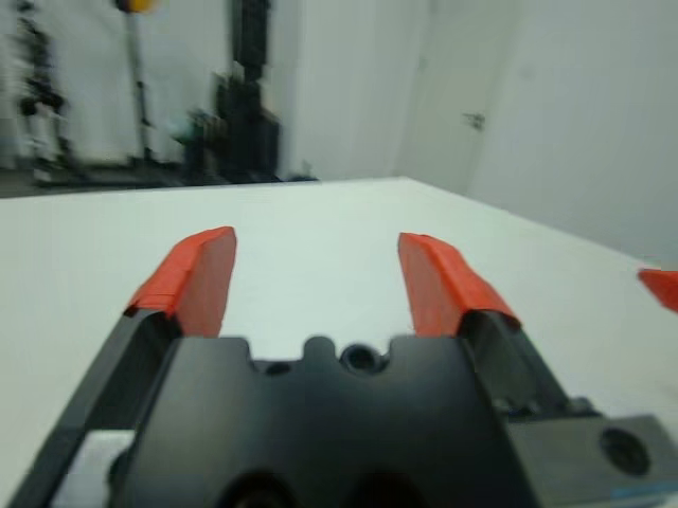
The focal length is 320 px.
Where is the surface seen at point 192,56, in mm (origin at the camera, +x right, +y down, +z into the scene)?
(-1029, -1707, 2580)

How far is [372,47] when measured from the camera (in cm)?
264.2

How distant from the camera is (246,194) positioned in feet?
2.046

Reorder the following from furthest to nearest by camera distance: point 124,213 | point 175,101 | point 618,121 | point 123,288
point 175,101 → point 618,121 → point 124,213 → point 123,288

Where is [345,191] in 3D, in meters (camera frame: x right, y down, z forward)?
(0.067, -0.186, 0.787)

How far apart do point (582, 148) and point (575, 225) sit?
496mm

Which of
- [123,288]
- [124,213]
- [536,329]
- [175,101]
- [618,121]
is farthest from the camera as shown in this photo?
[175,101]

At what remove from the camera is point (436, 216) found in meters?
0.721

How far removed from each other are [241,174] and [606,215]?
7.995 feet

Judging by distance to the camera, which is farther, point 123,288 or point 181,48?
point 181,48

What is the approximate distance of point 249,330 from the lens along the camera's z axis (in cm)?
27.8

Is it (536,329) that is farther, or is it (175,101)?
(175,101)

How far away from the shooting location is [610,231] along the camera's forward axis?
1.967 metres

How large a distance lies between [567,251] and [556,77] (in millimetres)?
2142

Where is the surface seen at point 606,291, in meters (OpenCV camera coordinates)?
(0.453, 0.040, 0.497)

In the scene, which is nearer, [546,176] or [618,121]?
[618,121]

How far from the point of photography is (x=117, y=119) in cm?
250.6

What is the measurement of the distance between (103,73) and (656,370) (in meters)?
3.192

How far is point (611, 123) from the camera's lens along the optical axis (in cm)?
187.0

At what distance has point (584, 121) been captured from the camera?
198.4 centimetres

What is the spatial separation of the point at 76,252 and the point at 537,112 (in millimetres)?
2784

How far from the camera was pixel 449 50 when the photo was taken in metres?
2.690

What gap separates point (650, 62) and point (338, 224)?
2.366 meters
